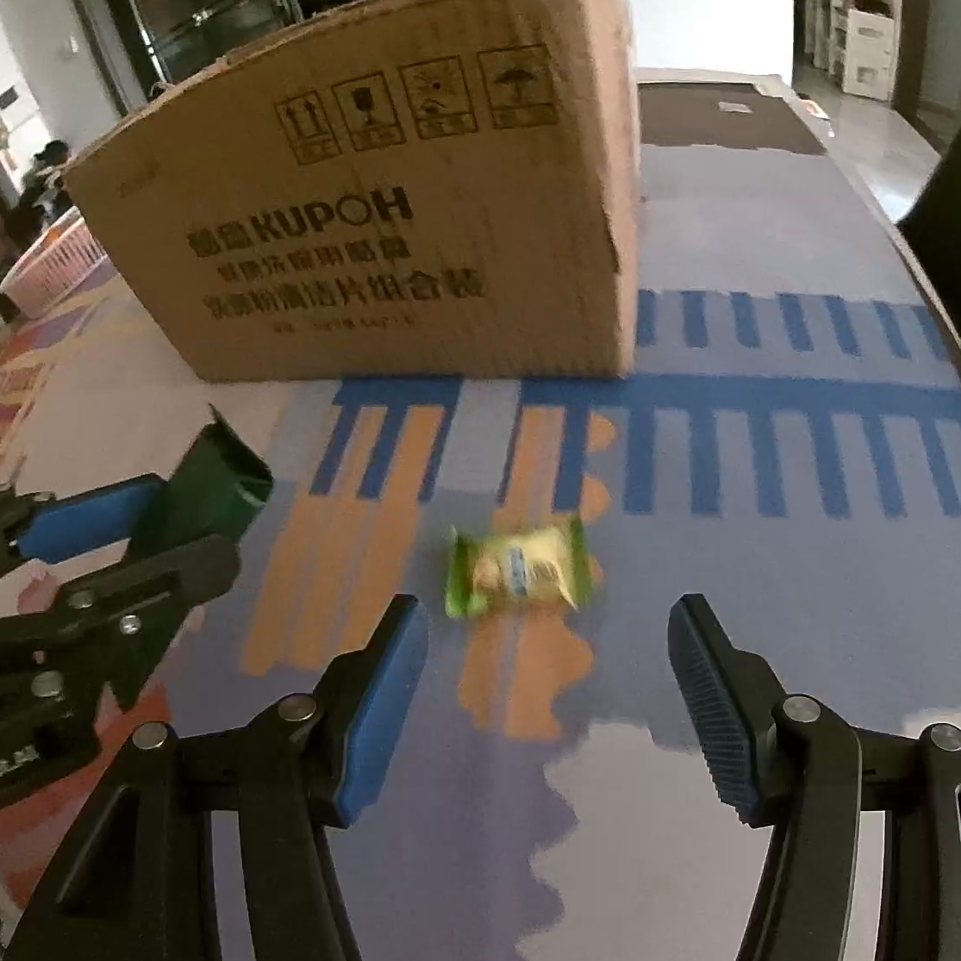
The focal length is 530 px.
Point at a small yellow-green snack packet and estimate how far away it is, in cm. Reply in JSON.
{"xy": [538, 566], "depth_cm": 15.5}
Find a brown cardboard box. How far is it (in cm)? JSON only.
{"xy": [399, 184], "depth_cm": 13.9}
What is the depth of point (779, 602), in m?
0.15
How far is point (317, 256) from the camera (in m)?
0.17
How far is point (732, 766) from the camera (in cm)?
7.2
